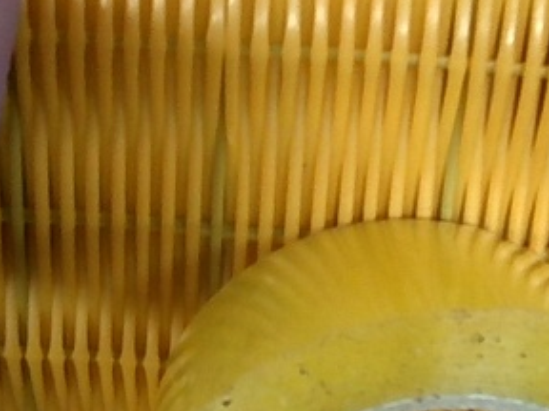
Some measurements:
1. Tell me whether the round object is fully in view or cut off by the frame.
The round object is cut off by the edge of the frame.
2. Which is farther away in this picture, the spot at (477, 141) or the spot at (473, 360)?
The spot at (477, 141).
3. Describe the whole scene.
A close-up shows a woven yellow-orange surface, like the inside of a basket or tray, with many upright strands. In front of it at the lower right is a shiny, rounded yellow object with a few dark specks and a pale grey-white area at the bottom edge. A blurry pinkish sliver shows at the top left.
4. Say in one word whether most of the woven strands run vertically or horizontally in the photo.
Vertically
5. Estimate the camera's range to the spot at (328, 206).
6.2 inches.
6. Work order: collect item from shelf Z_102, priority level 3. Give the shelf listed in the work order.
Shelf Z_102
